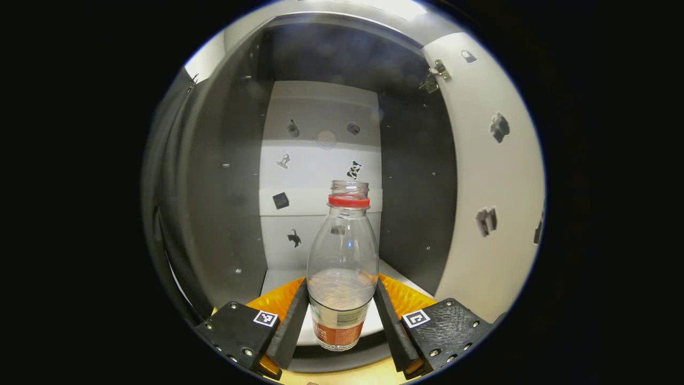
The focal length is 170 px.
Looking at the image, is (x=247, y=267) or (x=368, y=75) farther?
(x=368, y=75)

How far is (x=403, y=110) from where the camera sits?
365mm

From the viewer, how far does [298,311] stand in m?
0.091

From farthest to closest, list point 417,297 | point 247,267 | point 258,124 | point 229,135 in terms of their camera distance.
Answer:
point 258,124 > point 247,267 > point 229,135 > point 417,297

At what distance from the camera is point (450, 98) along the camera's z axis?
21.4 cm

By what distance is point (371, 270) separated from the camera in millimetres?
107

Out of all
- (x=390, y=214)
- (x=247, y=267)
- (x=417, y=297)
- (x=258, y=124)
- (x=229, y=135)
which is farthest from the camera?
(x=390, y=214)

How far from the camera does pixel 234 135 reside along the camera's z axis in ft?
0.647

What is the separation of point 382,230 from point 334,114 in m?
0.417

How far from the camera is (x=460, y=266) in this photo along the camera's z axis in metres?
0.214

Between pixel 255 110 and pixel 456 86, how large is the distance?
1.301ft

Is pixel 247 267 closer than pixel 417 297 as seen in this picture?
No

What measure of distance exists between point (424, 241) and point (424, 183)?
0.462ft

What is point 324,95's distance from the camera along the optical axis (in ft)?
1.430

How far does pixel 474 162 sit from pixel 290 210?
1.371ft

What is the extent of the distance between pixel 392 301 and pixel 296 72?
1.870 ft

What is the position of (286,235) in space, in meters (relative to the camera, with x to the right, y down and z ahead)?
(-0.145, 0.120, 0.420)

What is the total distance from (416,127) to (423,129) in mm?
27

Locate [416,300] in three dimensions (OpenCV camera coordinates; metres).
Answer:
(0.053, 0.085, 0.089)

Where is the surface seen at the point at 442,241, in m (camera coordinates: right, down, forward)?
(0.191, 0.100, 0.271)

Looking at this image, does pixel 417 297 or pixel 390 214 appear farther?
pixel 390 214

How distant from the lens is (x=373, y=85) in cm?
42.1

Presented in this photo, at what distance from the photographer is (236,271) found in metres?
0.195
